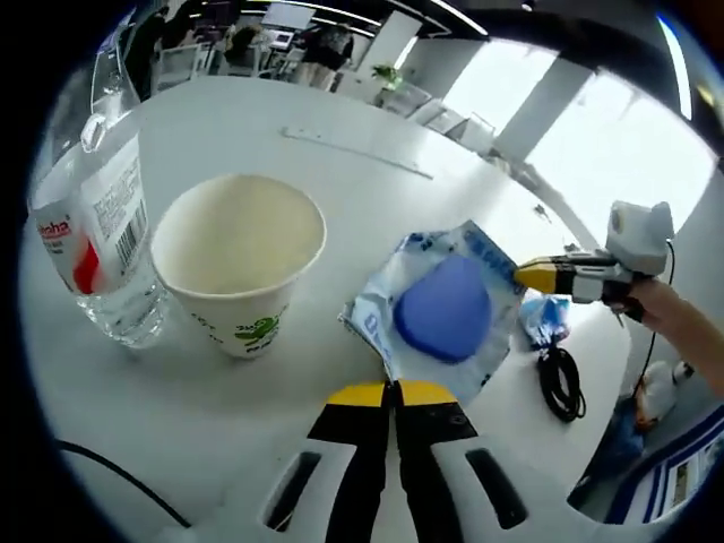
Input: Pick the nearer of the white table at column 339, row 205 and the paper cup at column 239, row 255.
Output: The paper cup is nearer.
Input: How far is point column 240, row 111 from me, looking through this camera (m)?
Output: Depth: 0.312 metres.
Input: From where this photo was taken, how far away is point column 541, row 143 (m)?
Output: Depth: 1.915 metres.
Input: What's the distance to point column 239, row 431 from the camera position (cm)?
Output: Its depth is about 9.0 centimetres.
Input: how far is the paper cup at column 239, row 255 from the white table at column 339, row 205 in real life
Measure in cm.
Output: Roughly 15.3 centimetres in a straight line.
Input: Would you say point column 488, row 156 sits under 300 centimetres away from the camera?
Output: Yes.
